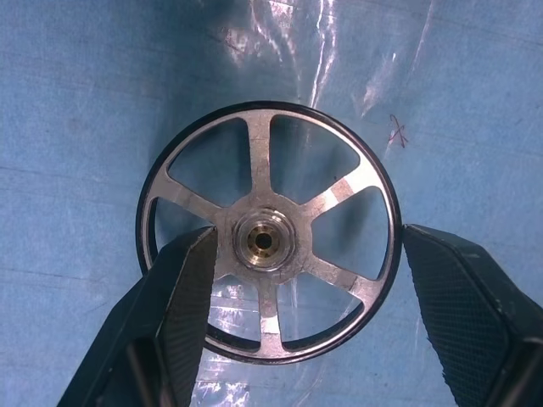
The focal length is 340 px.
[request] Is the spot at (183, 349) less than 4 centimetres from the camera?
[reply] No
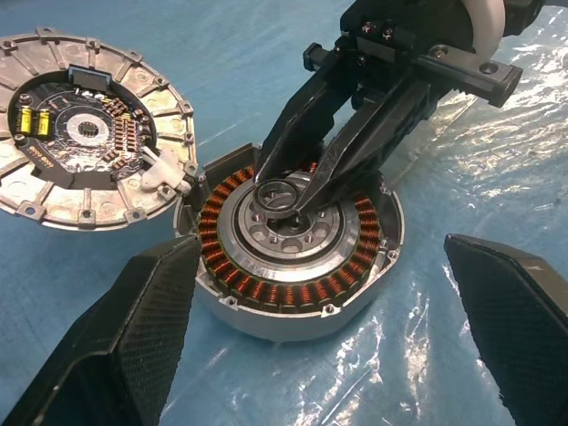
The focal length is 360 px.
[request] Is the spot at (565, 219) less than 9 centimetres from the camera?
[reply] No
